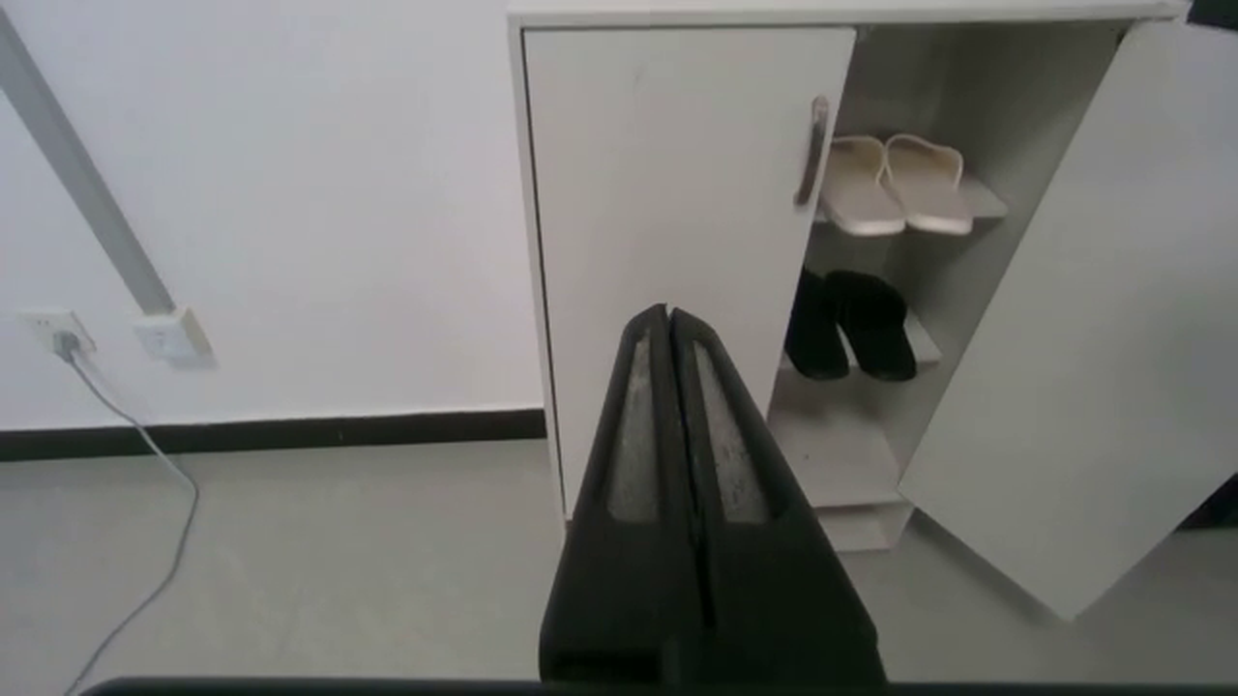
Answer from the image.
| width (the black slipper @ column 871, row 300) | 8 centimetres |
